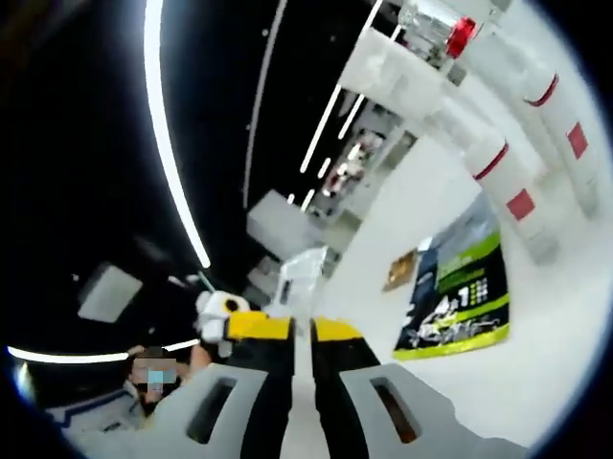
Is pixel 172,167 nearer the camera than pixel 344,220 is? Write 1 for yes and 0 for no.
1

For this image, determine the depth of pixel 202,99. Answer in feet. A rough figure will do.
Around 6 ft

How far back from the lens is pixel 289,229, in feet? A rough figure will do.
Around 14 ft

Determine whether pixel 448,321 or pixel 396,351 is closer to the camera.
Pixel 448,321

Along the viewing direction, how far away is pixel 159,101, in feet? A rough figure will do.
Around 4 ft

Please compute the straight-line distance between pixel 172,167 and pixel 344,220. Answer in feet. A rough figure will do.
Around 8 ft

